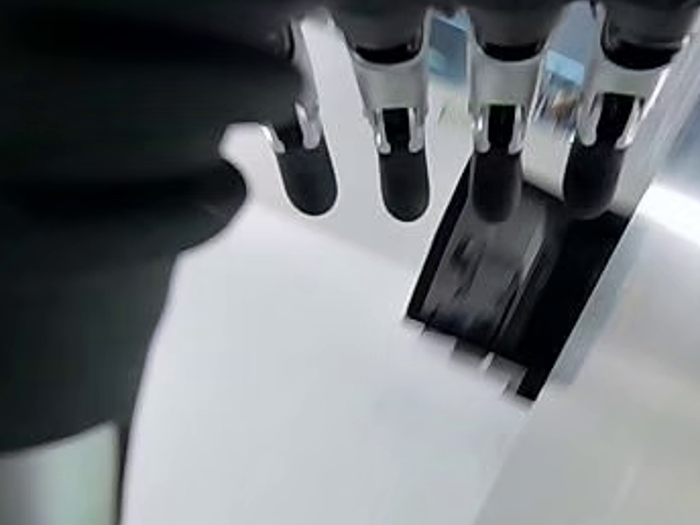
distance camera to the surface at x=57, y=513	6.5 cm
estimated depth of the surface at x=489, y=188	20.7 cm
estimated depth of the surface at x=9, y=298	5.6 cm
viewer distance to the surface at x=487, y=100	16.8 cm
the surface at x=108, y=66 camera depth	5.3 cm
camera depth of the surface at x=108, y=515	7.0 cm
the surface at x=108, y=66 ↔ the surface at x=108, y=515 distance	4.6 cm
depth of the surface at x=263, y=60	6.1 cm
